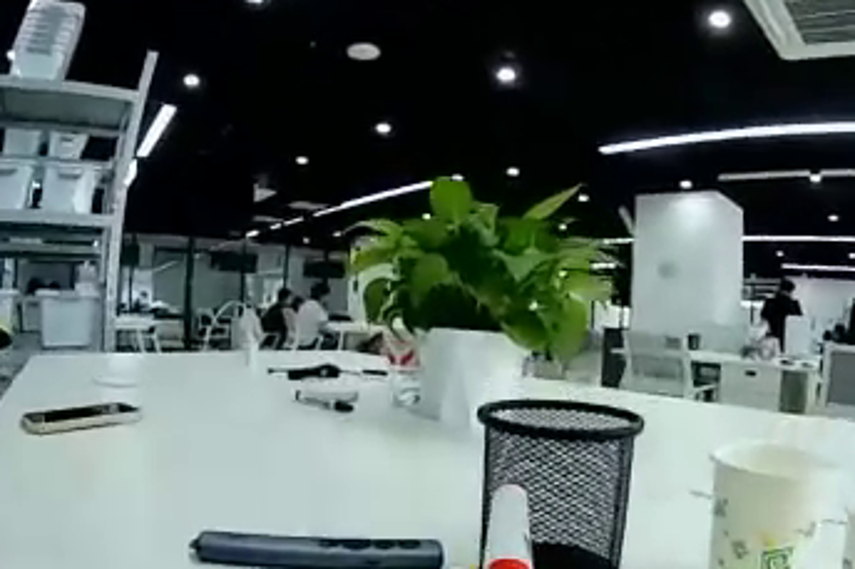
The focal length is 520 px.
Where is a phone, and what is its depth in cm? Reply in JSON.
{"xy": [105, 413], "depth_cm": 52.1}
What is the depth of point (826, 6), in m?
1.694
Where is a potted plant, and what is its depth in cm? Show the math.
Pixel: (490, 289)
Opposite edges: (433, 182), (526, 353)
Size in the image = sqrt((526 - 433)^2 + (353 - 182)^2) = 195 px
Actual size ≈ 26.1 cm
Distance from the camera = focal length * actual size / size in the image = 520 * 26.1 / 195 = 69.6 cm
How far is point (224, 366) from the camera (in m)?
1.184
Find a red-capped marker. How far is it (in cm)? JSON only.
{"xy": [508, 562], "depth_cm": 12.6}
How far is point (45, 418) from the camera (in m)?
0.447
